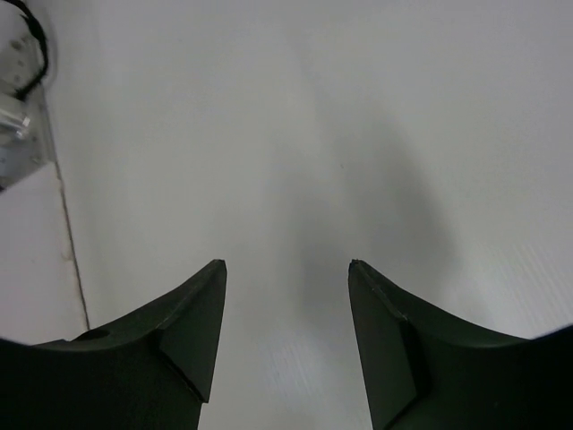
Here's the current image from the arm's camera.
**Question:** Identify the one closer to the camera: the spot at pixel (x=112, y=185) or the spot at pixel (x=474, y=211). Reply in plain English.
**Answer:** Of the spot at pixel (x=112, y=185) and the spot at pixel (x=474, y=211), the one in front from the camera's view is the spot at pixel (x=474, y=211).

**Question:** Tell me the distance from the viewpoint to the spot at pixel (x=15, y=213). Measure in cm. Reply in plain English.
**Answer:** The estimated depth of the spot at pixel (x=15, y=213) from the camera is 43.4 centimeters.

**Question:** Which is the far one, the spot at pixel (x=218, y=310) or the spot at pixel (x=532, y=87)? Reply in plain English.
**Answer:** Comparing the spot at pixel (x=532, y=87) and the spot at pixel (x=218, y=310), the more distant object is the spot at pixel (x=532, y=87).

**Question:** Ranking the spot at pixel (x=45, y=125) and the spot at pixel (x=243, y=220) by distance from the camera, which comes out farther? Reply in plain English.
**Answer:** Between the spot at pixel (x=45, y=125) and the spot at pixel (x=243, y=220), the one lying at greater depth is the spot at pixel (x=45, y=125).

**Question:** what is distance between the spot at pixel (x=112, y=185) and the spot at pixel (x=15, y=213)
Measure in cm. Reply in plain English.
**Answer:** Straight-line distance, the spot at pixel (x=112, y=185) to the spot at pixel (x=15, y=213): 15.0 centimeters.

